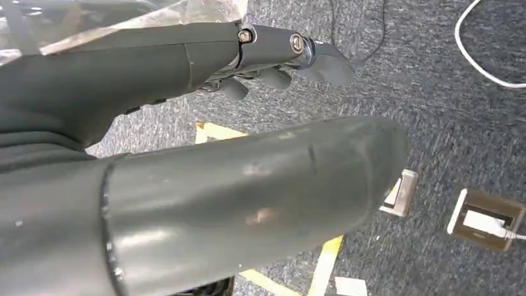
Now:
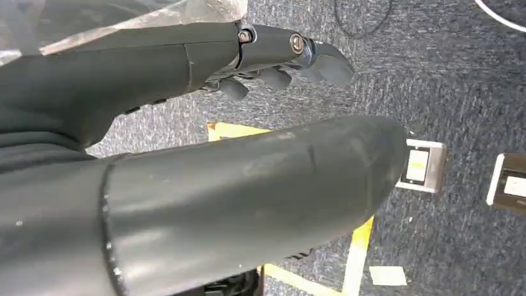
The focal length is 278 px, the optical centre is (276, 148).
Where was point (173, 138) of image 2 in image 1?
[160, 131]
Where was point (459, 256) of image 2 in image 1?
[416, 277]
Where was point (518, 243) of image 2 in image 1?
[469, 270]
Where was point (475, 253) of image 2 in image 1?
[431, 275]
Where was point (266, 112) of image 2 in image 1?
[255, 120]
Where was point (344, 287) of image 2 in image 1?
[309, 293]
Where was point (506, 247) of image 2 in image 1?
[459, 273]
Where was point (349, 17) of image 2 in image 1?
[344, 42]
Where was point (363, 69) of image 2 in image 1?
[351, 93]
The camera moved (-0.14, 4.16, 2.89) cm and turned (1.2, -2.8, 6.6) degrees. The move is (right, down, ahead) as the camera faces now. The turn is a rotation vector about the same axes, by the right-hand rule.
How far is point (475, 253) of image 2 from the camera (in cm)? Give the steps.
Match in image 1: (431, 275)
Lens distortion: small
With the camera's turn undone = (431, 275) rotated by (-1.2, 2.8, -6.6) degrees = (466, 266)
Parallax in y = 266 - 253 = 13 px
Pixels from centre = 266 - 148 = 118 px
Depth = (focal length · move down - pixels from centre · move ahead) / parallax = (278 · 4.16 - 118 · 2.89) / 13 = (1156.48 - 341.02) / 13 = 815.46 / 13 = 62.7 cm
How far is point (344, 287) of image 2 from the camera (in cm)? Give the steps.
Match in image 1: (309, 293)
Lens distortion: small
With the camera's turn undone = (309, 293) rotated by (-1.2, 2.8, -6.6) degrees = (340, 296)
Parallax in y = 296 - 287 = 9 px, too small to triangulate
Depth by eye ≈ 81.1 cm
